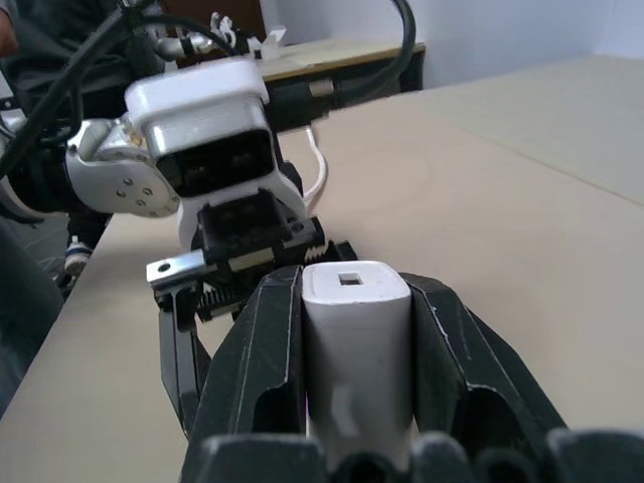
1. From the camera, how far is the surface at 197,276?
150 millimetres
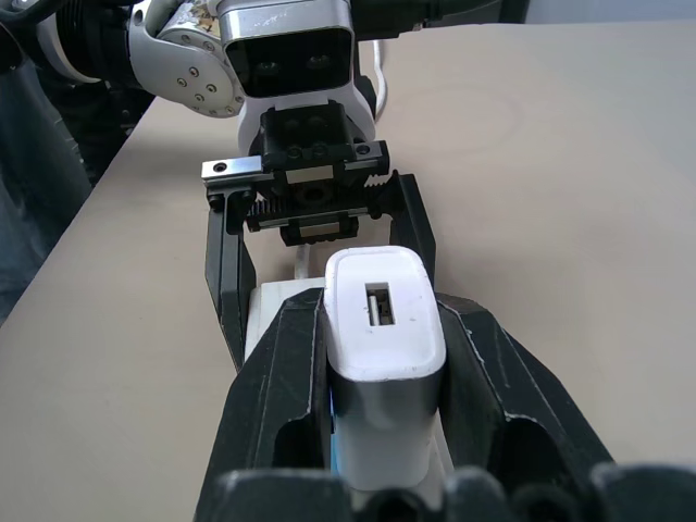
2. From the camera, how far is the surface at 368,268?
92 millimetres
